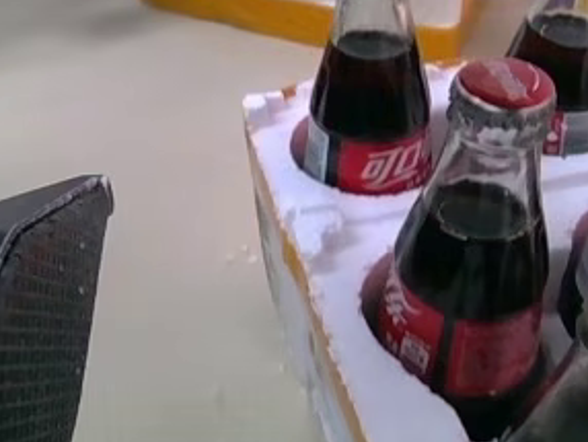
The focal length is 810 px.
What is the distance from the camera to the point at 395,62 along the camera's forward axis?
0.298 metres

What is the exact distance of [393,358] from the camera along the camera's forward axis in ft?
0.856

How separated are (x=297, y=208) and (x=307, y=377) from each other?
7.1cm

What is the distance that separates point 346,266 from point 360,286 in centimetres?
1.0

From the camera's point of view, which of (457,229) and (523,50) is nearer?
(457,229)

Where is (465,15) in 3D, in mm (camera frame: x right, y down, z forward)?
(118, -141, 550)

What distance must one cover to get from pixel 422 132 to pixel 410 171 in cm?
1.6

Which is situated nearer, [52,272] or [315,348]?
[52,272]

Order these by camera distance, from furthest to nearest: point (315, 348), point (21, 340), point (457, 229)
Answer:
point (315, 348)
point (457, 229)
point (21, 340)

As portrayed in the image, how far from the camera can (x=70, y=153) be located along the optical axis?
1.596 ft

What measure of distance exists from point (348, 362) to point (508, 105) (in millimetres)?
96

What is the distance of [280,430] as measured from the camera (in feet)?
1.152

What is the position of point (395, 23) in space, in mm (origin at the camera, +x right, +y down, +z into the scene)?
(37, -72, 293)

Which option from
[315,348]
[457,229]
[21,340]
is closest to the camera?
[21,340]

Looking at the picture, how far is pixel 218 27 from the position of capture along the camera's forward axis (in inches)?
23.65

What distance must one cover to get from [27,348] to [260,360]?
307mm

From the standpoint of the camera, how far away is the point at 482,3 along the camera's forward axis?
2.057 ft

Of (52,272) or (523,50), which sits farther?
(523,50)

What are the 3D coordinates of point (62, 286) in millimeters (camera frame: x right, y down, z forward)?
(-24, 7, 85)

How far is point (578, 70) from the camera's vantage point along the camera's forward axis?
0.327 meters

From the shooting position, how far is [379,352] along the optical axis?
26.3 centimetres

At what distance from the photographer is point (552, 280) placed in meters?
0.300
